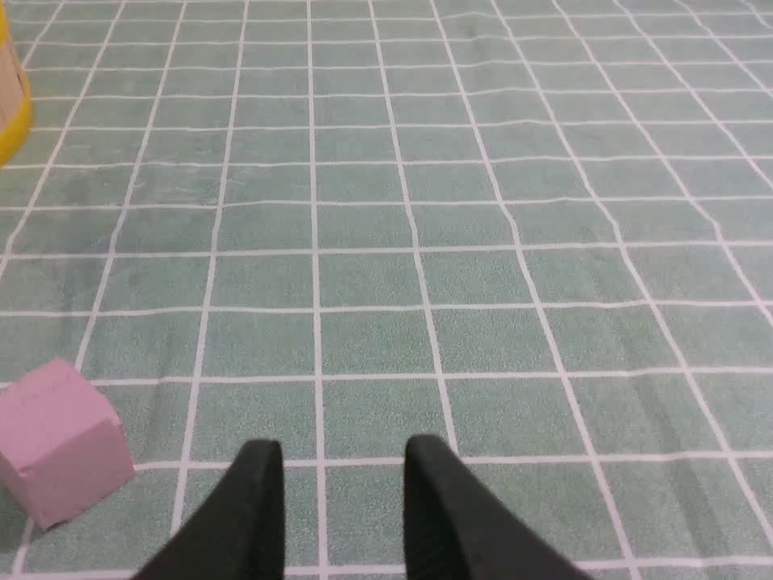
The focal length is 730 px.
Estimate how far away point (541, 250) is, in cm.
35.1
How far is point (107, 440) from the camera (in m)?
0.237
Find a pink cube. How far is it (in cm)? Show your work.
Location: (48, 424)
Edges: (20, 379), (92, 505)
Size in the image = √((92 − 20)² + (505 − 379)²) = 145 px
True size ≈ 4.9 cm
Distance from the camera = focal length × true size ÷ size in the image = 730 × 4.9 ÷ 145 = 24.7 cm
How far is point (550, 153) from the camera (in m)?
0.416
